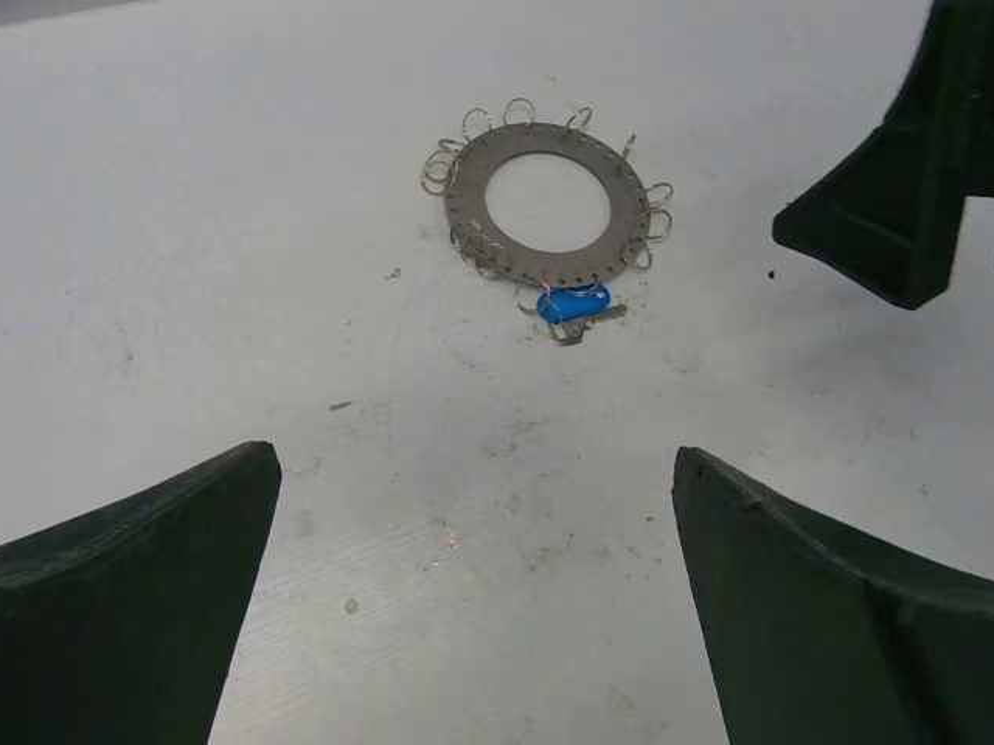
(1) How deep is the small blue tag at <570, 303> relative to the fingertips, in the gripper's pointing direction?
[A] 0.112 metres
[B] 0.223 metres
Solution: B
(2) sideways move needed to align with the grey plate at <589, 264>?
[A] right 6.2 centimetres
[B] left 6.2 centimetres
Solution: A
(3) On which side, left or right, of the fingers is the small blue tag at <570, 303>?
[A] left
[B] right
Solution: B
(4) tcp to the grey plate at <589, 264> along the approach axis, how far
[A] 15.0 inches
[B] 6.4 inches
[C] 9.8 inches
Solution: C
